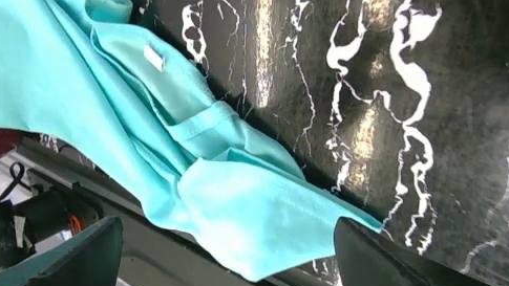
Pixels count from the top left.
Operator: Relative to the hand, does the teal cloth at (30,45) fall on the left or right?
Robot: left
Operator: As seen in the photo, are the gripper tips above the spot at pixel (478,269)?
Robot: yes
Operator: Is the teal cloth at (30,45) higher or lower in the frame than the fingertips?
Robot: higher
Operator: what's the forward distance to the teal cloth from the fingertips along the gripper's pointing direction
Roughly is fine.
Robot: 0.31 metres
